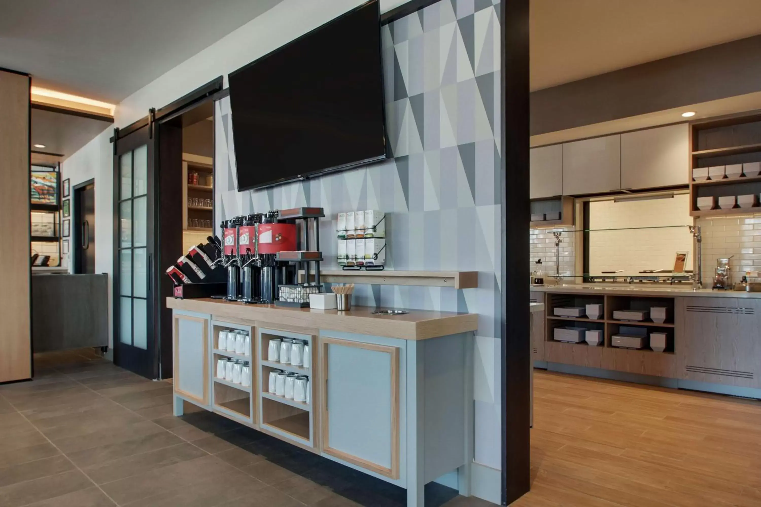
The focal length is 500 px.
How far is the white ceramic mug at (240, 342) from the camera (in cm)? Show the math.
Edge pixels: (241, 331), (239, 354)
Physical size ≈ 13.7 cm
Apparent size = √((241 - 239)² + (354 - 331)²) = 23 px
Distance = focal length · physical size / apparent size = 500 · 13.7 / 23 = 297.8 cm
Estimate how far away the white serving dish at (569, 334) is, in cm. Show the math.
Edge pixels: (553, 333), (585, 336)
Physical size ≈ 31.5 cm
Apparent size = √((585 - 553)² + (336 - 333)²) = 32 px
Distance = focal length · physical size / apparent size = 500 · 31.5 / 32 = 492.2 cm
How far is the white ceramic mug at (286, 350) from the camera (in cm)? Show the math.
Edge pixels: (286, 338), (284, 363)
Physical size ≈ 13.7 cm
Apparent size = √((286 - 284)² + (363 - 338)²) = 25 px
Distance = focal length · physical size / apparent size = 500 · 13.7 / 25 = 274.0 cm
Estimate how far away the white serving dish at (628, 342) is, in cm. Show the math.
Edge pixels: (611, 339), (646, 342)
Physical size ≈ 32.1 cm
Apparent size = √((646 - 611)² + (342 - 339)²) = 35 px
Distance = focal length · physical size / apparent size = 500 · 32.1 / 35 = 458.6 cm
